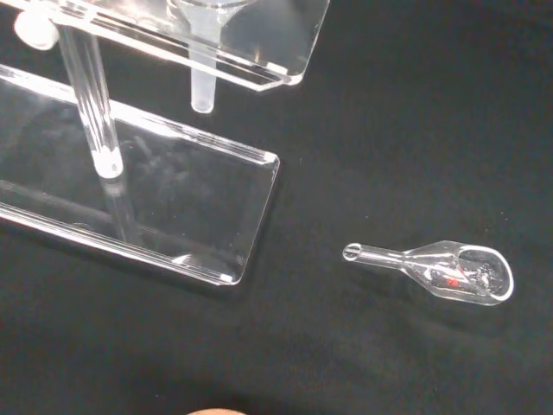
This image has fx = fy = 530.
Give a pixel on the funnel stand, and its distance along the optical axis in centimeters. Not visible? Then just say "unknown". (155, 186), 34 centimetres
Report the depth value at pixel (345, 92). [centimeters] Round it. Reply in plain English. Looks like 39 centimetres.
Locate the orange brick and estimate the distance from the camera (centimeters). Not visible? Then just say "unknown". unknown
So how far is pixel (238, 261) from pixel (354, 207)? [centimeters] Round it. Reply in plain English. About 9 centimetres, straight-line.
